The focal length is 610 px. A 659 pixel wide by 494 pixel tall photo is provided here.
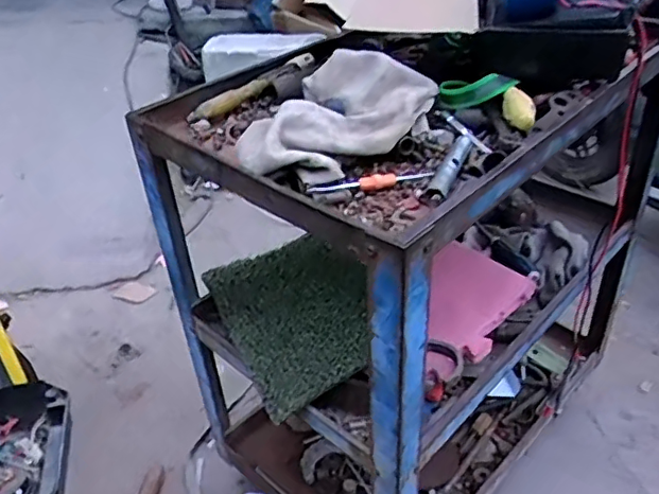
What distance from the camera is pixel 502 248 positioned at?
0.92 meters

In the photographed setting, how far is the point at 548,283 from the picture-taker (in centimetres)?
87.8

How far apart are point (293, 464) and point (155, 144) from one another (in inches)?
23.48

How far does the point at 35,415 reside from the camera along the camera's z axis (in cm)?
75.3

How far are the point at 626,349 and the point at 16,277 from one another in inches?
56.75

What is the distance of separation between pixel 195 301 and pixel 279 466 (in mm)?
332

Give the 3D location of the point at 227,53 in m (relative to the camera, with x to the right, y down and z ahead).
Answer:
(-0.303, -0.575, 1.812)

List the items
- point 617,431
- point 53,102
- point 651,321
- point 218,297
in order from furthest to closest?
1. point 53,102
2. point 651,321
3. point 617,431
4. point 218,297

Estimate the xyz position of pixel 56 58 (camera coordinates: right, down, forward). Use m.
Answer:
(-0.876, -0.605, 1.961)

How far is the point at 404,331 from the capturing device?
525mm

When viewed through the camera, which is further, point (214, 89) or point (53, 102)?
point (53, 102)

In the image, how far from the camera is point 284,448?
1.02 m

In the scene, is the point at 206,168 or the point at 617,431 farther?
the point at 617,431

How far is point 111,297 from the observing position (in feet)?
4.86

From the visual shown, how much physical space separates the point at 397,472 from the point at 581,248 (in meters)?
0.50

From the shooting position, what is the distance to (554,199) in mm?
1031

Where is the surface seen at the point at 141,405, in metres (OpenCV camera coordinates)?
(-0.383, 0.324, 1.246)

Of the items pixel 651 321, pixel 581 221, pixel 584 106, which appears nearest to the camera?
pixel 584 106

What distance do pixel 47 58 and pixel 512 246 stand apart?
168.3cm

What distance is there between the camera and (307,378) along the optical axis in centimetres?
72.2

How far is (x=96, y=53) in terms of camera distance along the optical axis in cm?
195.9

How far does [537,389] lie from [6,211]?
128.0 cm

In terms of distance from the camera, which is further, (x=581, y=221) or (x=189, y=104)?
(x=581, y=221)
